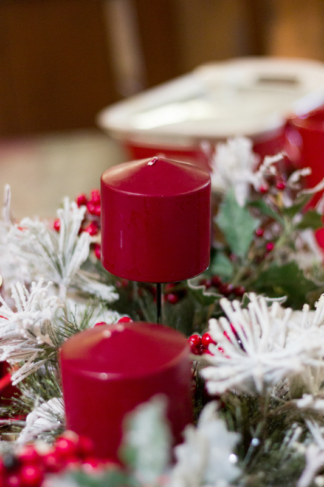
### Quick one: is the red pillar candle at (123, 378) under 6 in wide? Return a boolean.
true

### Grasp planning: width of the frosted pine sprig at (59, 252)?
3.5 in, roughly.

### I want to know how far the red pillar candle at (123, 378) is from the camera.
16.3 in.

### The frosted pine sprig at (59, 252) or the frosted holly leaf at (147, 441): which one is farther away from the camera?
My answer is the frosted pine sprig.

### Need depth of the red berry sprig at (92, 217) from the camera.
Around 26.3 in.

